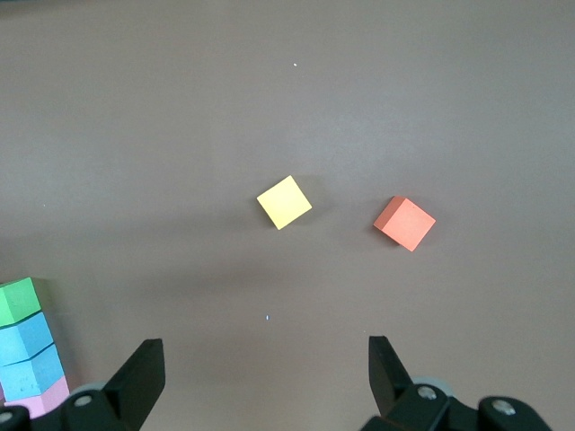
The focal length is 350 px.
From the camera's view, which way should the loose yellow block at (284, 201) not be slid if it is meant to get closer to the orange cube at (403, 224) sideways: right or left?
left
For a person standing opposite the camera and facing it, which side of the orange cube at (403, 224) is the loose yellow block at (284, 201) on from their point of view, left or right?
right
